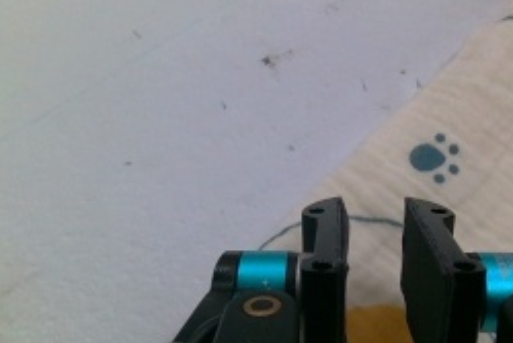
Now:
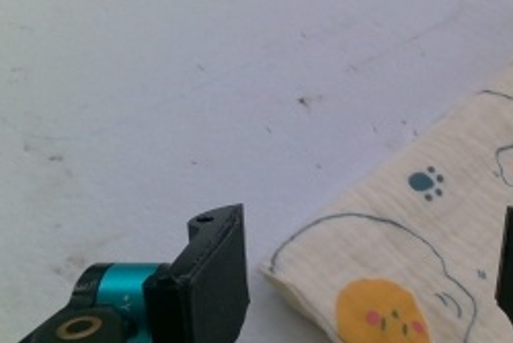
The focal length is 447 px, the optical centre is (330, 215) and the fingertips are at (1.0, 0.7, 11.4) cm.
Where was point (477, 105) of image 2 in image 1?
[499, 37]
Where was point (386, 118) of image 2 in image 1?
[379, 69]
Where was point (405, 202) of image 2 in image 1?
[406, 190]
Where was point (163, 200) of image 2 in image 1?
[88, 220]
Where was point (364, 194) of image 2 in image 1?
[348, 185]
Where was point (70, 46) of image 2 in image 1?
out of view
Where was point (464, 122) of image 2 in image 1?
[484, 62]
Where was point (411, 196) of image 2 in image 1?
[414, 179]
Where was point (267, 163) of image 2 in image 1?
[223, 152]
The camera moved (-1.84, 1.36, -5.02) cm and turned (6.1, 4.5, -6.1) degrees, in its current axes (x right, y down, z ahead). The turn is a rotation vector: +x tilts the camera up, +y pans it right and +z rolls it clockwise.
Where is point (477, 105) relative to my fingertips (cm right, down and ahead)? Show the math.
Match in image 1: (499, 37)
Lens distortion: small
Corrected for the turn = (499, 37) rotated by (-6.1, -4.5, 6.1) degrees = (469, 110)
Shift in x = 469 - 477 = -8 px, too small to triangulate
Depth by eye: about 22.3 cm
Right of the camera = (x - centre x) * depth / focal length = (477 - 330) * 22.3 / 447 = 7.3 cm
Down from the camera = (y - centre y) * depth / focal length = (105 - 215) * 22.3 / 447 = -5.5 cm
Offset = (right, down, depth) - fingertips = (7.3, -5.5, 22.3) - (1.0, 0.7, 11.4) = (6.3, -6.2, 10.9) cm
Between the fingers? no
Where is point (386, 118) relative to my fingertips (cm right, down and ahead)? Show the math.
Match in image 1: (379, 69)
Lens distortion: small
Corrected for the turn = (379, 69) rotated by (-6.1, -4.5, 6.1) degrees = (355, 125)
Shift in x = 355 - 386 = -31 px
Pixels from centre = 355 - 330 = 25 px
Depth = (focal length * move right - pixels from centre * move ahead) / shift = (447 * (-1.84) - 25 * (-5.02)) / (-31) = (-822.48 - (-125.5)) / (-31) = -696.98 / (-31) = 22.5 cm
Right of the camera = (x - centre x) * depth / focal length = (386 - 330) * 22.5 / 447 = 2.8 cm
Down from the camera = (y - centre y) * depth / focal length = (118 - 215) * 22.5 / 447 = -4.9 cm
Offset = (right, down, depth) - fingertips = (2.8, -4.9, 22.5) - (1.0, 0.7, 11.4) = (1.8, -5.6, 11.1) cm
Between the fingers? no
